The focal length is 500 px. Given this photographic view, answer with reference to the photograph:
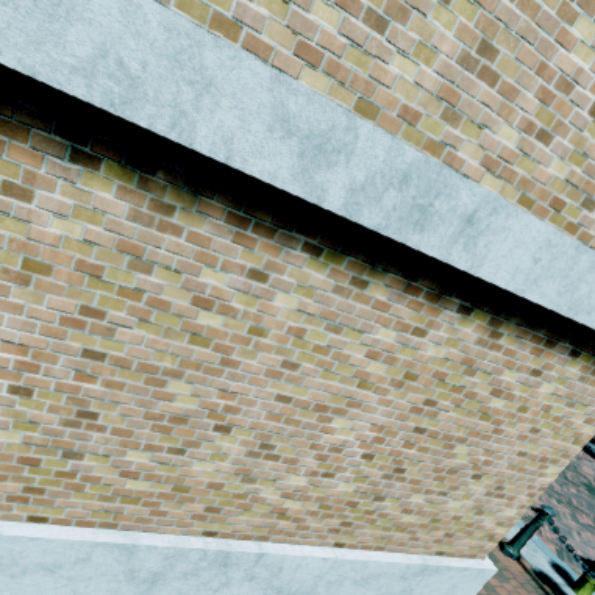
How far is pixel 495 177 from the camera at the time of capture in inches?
116

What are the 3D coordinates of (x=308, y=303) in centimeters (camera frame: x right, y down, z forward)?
(4, 5, 277)

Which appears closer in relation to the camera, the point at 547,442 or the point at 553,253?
the point at 553,253

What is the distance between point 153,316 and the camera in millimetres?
2424

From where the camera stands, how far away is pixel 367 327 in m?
3.00

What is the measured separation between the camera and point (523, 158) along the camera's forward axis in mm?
2958

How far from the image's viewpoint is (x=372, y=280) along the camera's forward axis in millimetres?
2879

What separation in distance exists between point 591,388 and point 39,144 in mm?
4082

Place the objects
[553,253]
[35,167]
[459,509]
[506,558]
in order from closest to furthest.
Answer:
[35,167] → [553,253] → [459,509] → [506,558]

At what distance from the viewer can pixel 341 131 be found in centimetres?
236

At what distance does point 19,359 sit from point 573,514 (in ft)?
35.6

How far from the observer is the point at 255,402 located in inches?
114

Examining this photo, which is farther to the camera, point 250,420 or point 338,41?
point 250,420

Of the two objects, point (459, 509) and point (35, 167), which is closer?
point (35, 167)

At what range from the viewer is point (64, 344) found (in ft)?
7.49

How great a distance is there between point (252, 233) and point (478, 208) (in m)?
1.19

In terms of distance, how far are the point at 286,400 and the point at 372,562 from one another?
1891 mm

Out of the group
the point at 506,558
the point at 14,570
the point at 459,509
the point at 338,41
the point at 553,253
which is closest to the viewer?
the point at 338,41

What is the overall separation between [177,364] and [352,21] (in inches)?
67.2

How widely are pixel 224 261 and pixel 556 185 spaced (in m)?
1.91

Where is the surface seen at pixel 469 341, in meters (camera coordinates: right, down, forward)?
(1.06, 0.31, 3.38)

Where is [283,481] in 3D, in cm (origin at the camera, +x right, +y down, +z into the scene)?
(-10, 126, 326)

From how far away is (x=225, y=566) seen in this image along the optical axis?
323 centimetres
